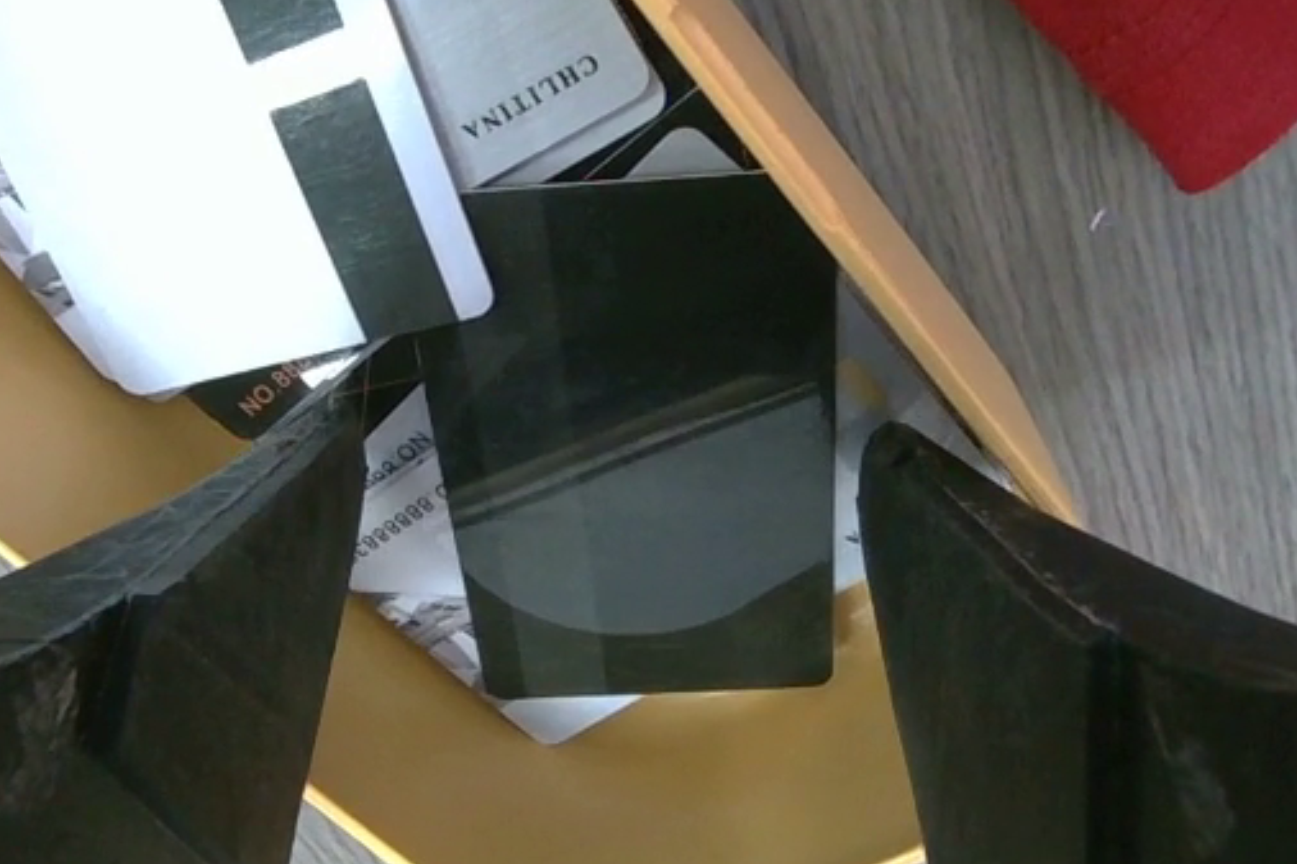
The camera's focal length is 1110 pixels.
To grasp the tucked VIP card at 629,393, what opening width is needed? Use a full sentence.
The real-world width of the tucked VIP card at 629,393 is close to 52 mm.

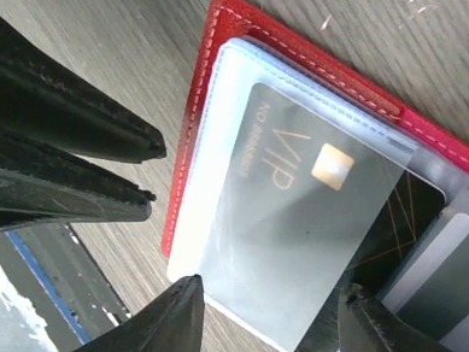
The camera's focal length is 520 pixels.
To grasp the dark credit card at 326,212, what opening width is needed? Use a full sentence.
The real-world width of the dark credit card at 326,212 is close to 53 mm.

